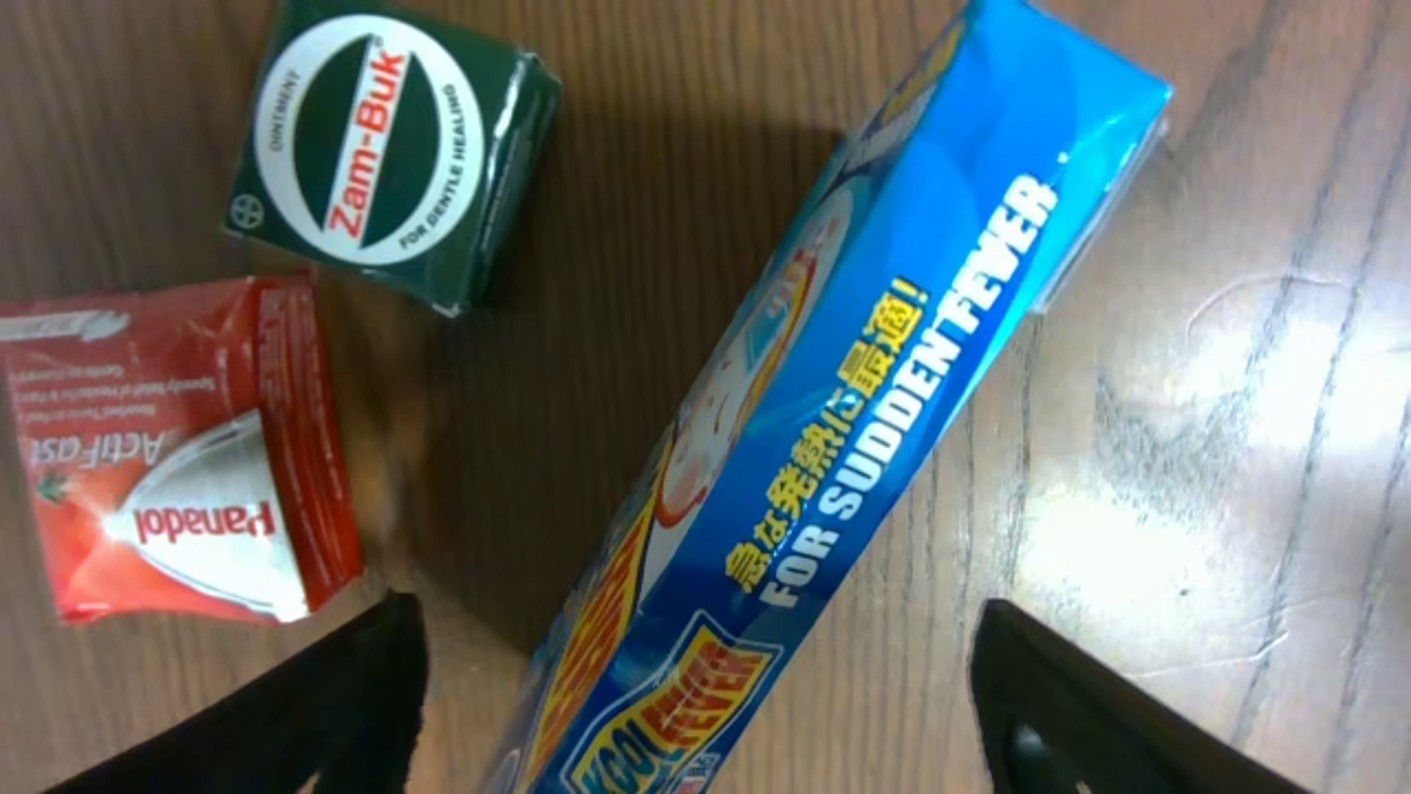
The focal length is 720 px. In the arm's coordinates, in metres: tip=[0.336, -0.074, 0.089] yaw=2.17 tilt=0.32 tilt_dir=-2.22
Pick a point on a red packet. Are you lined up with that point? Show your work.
Red packet: pixel (168, 382)
Going straight down, the gripper lands at: (697, 656)
Gap right in the image: about -0.132 m
Gap up in the image: about 0.027 m
Image right, in the arm's axes = (cos(yaw), sin(yaw)) = (cos(2.17), sin(2.17)) = (-0.564, 0.826)
Image up, in the arm's axes = (-sin(yaw), cos(yaw)) = (-0.826, -0.564)
Move = gap right * image right + gap up * image up = -0.132 * (-0.564, 0.826) + 0.027 * (-0.826, -0.564) = (0.052, -0.124) m
Goal = tip + move = (0.336, -0.074) + (0.052, -0.124) = (0.388, -0.198) m
Distance to move = sqrt(0.052^2 + (-0.124)^2) = 0.134 m
Lined up (within 0.02 m)? 0.134 >= 0.02, so no
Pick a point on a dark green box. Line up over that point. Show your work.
Dark green box: pixel (404, 102)
Going straight down, the gripper lands at: (697, 656)
Gap right in the image: about -0.075 m
Gap up in the image: about 0.091 m
Image right, in the arm's axes = (cos(yaw), sin(yaw)) = (cos(2.17), sin(2.17)) = (-0.564, 0.826)
Image up, in the arm's axes = (-sin(yaw), cos(yaw)) = (-0.826, -0.564)
Move = gap right * image right + gap up * image up = -0.075 * (-0.564, 0.826) + 0.091 * (-0.826, -0.564) = (-0.033, -0.113) m
Goal = tip + move = (0.336, -0.074) + (-0.033, -0.113) = (0.303, -0.187) m
Distance to move = sqrt((-0.033)^2 + (-0.113)^2) = 0.118 m
Lined up to begin with (within 0.02 m)? 0.118 >= 0.02, so no
